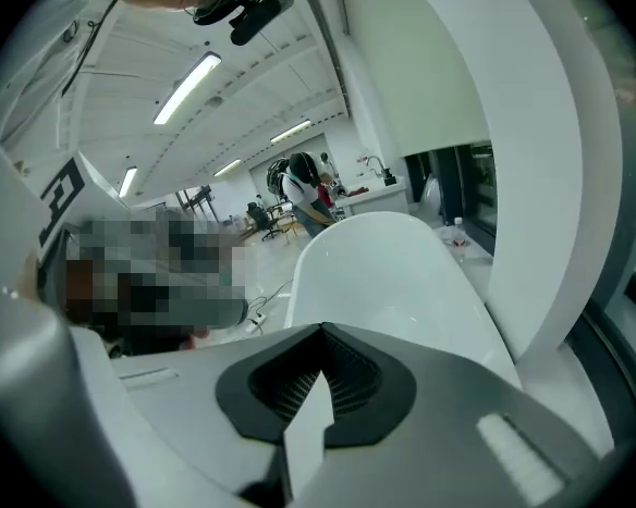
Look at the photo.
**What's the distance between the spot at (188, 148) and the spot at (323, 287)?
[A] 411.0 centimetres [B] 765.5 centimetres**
[A]

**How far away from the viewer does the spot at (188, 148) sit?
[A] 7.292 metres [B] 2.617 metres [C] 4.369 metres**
[B]

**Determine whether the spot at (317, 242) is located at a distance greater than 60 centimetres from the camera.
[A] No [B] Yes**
[B]

